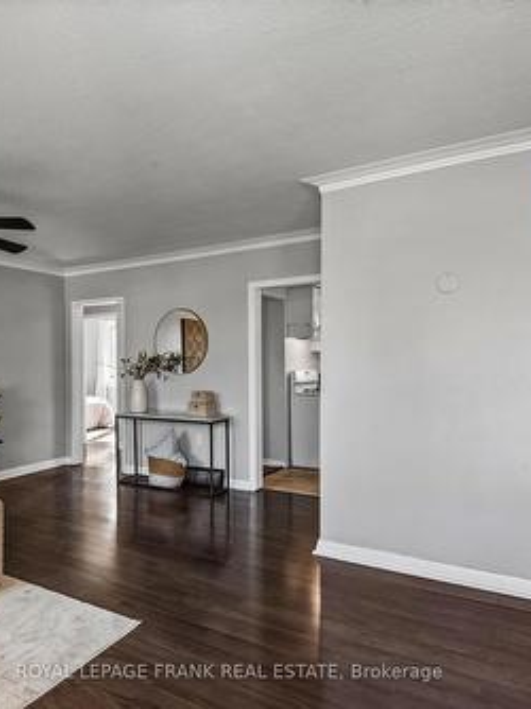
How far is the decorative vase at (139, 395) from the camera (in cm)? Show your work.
Edges: (138, 378), (138, 413)
Real span: about 40.0 cm
Span in pixels = 413 - 378 = 35 px
Focal length: about 490 px
Depth = focal length * real span / span in pixels = 490 * 40.0 / 35 = 560.0 cm
